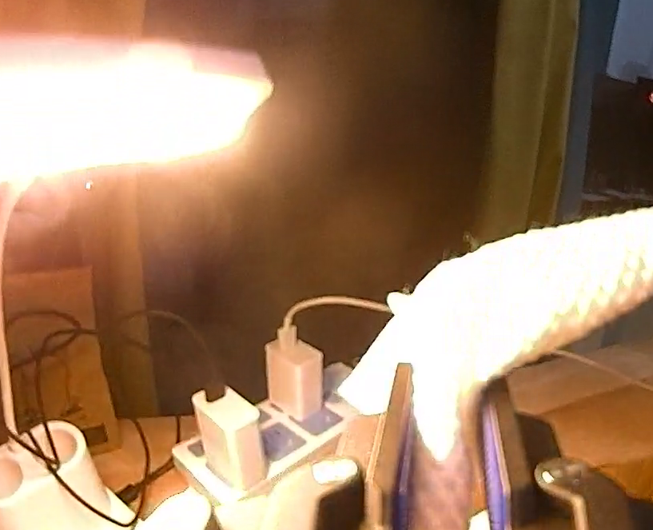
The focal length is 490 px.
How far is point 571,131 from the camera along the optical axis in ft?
2.98

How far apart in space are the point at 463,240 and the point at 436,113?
0.838 ft

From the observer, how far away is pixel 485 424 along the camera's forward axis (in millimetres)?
93

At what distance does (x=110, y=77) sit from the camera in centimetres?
11.2

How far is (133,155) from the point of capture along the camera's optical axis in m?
0.15

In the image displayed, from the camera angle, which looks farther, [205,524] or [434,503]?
[434,503]

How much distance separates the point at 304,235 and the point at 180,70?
0.66 metres

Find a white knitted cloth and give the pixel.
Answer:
[529,300]

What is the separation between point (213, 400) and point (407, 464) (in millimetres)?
249

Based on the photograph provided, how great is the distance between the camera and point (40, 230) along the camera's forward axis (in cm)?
32.5

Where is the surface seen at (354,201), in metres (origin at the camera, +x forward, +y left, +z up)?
(0.832, -0.047, 0.107)

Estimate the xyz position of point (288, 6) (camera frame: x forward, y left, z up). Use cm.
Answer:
(71.1, 8.1, 40.9)

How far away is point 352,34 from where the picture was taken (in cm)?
77.0

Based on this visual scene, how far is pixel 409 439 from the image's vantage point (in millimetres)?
93

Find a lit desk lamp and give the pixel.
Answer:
[25,117]

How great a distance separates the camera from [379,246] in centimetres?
88.4

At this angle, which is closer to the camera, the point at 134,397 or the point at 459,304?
the point at 459,304

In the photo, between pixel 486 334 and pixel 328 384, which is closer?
pixel 486 334

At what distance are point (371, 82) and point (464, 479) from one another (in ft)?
2.61

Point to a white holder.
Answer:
(41, 484)
